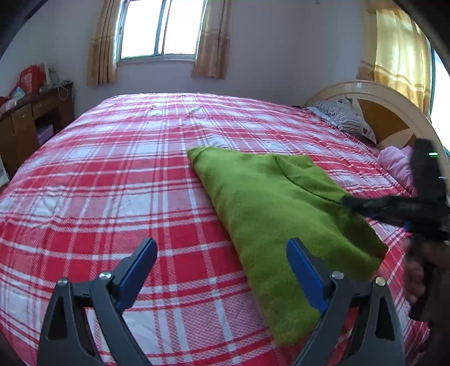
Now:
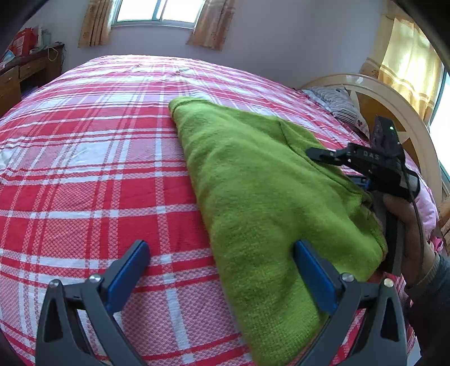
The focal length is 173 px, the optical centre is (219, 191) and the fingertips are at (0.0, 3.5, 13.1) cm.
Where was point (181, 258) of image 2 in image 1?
[223, 279]
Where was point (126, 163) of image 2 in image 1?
[169, 213]
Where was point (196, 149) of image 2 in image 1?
[219, 196]
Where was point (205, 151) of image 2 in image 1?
[226, 197]
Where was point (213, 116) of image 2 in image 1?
[227, 164]
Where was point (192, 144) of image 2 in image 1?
[215, 192]
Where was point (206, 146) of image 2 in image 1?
[227, 193]
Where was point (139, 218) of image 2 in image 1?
[189, 254]
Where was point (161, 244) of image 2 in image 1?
[207, 271]
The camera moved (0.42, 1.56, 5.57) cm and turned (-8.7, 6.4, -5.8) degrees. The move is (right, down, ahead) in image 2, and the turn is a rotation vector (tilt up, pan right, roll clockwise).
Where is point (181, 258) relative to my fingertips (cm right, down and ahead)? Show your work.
In image 1: (223, 279)
Lens distortion: small
With the camera's turn undone = (223, 279) rotated by (8.7, -6.4, 5.8) degrees = (197, 248)
Disparity in x = 197 - 181 = 16 px
Pixels from centre = 197 - 219 = -22 px
Depth = (focal length * move right - pixels from centre * move ahead) / disparity = (173 * 0.42 - (-22) * 5.57) / 16 = (72.66 - (-122.54)) / 16 = 195.2 / 16 = 12.2 cm
Right of the camera ≈ -2.9 cm
Down from the camera ≈ 5.1 cm
Offset = (right, down, depth) - fingertips = (-2.9, 5.1, 12.2) - (0.0, 3.5, 13.1) = (-2.9, 1.6, -0.9) cm
If I closed now, would that point be between the fingertips? maybe
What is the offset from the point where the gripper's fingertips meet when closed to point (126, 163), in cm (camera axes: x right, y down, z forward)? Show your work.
In image 1: (169, 213)
Lens distortion: too large to triangulate
Depth ≈ 15.5 cm
Right of the camera ≈ -9.5 cm
Down from the camera ≈ -2.8 cm
Offset = (right, down, depth) - fingertips = (-9.5, -2.8, 15.5) - (0.0, 3.5, 13.1) = (-9.5, -6.3, 2.4) cm
If I closed now, would that point be between the fingertips? no
